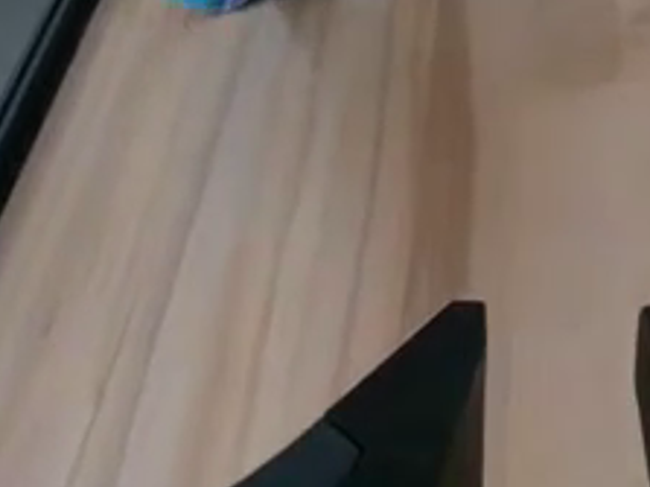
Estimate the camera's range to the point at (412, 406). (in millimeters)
78 millimeters

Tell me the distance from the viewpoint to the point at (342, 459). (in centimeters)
7.0 centimeters

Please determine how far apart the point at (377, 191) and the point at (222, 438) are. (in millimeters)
123 millimeters

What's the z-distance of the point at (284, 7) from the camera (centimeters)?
54.1 centimeters

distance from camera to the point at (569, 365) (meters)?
0.327 meters

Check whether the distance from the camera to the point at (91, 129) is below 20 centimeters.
nope

